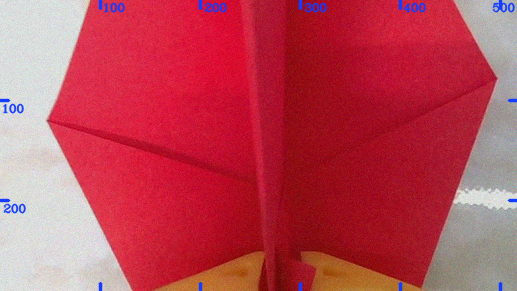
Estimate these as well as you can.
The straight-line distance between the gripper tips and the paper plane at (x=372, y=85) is 51 millimeters.
